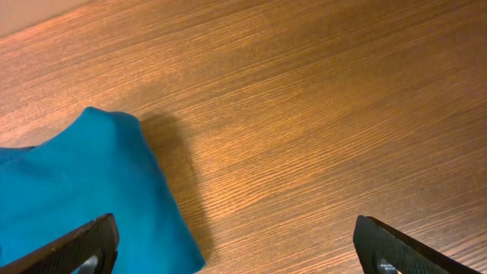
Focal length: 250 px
Q1. How far in front of the tool tip does the blue fabric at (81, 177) sit along the gripper's axis, ignoring sideways offset? In mm, please.
A1. Approximately 135 millimeters.

Q2. Relative to the hand, does the blue fabric fall on the left or right?
A2. Left.

